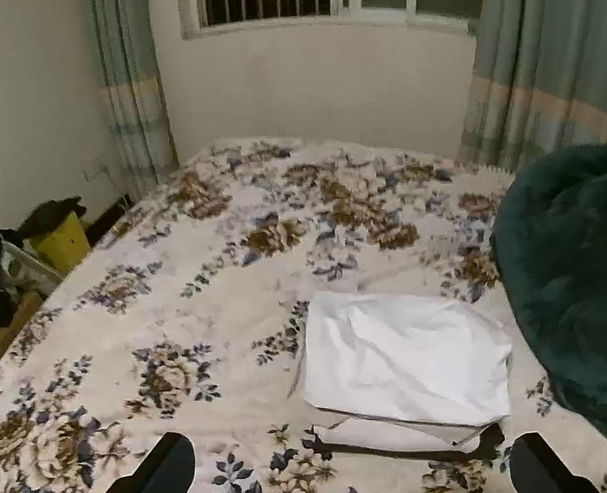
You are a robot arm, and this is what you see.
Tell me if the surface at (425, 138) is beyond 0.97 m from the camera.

yep

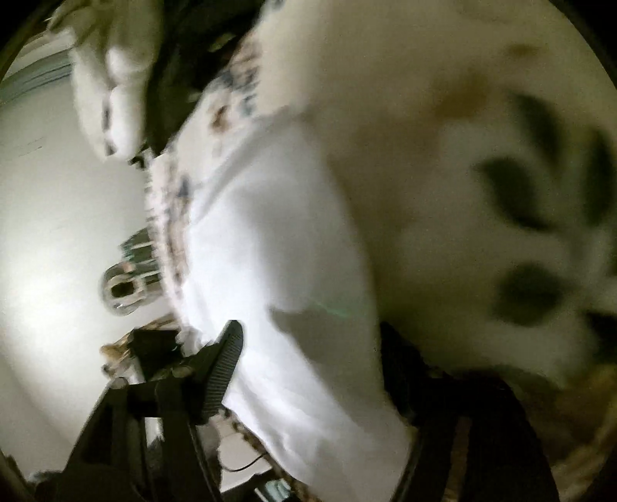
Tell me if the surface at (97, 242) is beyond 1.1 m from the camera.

yep

